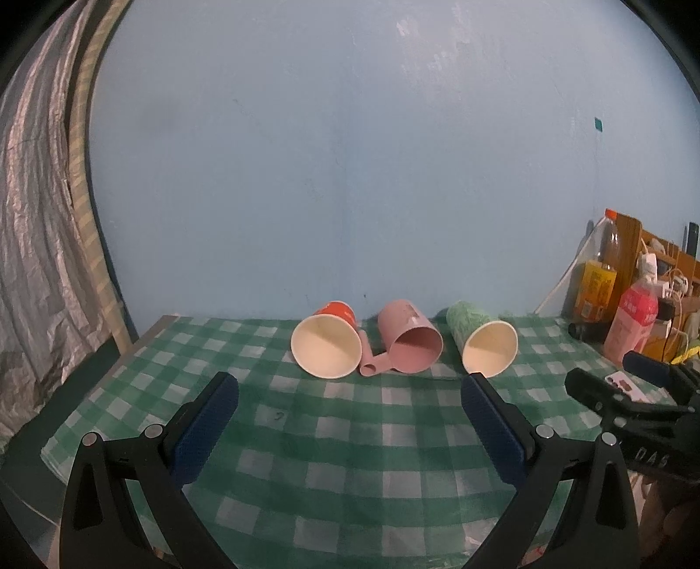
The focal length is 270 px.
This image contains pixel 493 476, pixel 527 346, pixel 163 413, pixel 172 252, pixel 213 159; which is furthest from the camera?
pixel 172 252

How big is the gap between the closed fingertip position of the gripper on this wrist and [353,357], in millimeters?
210

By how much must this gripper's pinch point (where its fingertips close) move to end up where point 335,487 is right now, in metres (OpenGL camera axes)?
(-0.011, -0.136, -0.064)

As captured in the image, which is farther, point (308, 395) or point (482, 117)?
point (482, 117)

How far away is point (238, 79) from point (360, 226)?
33.6 cm

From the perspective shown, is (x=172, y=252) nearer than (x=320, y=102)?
No

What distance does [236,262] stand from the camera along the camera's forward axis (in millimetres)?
438

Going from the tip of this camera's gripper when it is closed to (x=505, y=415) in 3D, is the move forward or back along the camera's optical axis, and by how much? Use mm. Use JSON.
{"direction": "back", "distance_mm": 61}

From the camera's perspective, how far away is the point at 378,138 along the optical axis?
361 mm

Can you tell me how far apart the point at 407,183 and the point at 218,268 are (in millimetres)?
352

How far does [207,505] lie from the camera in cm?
15.7

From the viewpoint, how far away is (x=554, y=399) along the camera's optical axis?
27.1 cm

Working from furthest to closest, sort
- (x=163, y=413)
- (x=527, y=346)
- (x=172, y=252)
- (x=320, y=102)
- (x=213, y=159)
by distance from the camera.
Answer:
(x=172, y=252), (x=527, y=346), (x=213, y=159), (x=320, y=102), (x=163, y=413)

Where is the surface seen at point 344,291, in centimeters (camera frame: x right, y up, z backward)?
(-0.7, 0.6, -46.3)

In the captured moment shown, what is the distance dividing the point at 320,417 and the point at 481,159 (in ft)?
1.48

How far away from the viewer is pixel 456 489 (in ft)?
0.61

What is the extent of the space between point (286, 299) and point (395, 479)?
34.4 cm

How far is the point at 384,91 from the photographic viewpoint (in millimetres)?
327

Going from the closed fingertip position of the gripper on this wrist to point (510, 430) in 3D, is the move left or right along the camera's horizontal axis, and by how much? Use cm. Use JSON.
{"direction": "right", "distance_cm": 4.9}

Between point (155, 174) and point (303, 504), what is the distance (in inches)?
21.46

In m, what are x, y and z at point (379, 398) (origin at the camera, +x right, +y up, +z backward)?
(0.037, -0.124, -0.305)

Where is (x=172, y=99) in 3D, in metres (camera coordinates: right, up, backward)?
(-0.318, 0.354, -0.308)

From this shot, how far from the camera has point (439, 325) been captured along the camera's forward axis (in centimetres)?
46.8

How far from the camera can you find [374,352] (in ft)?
1.29

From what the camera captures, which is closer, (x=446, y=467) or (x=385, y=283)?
(x=446, y=467)

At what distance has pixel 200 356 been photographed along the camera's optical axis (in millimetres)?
359

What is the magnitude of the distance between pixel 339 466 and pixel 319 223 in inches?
13.43
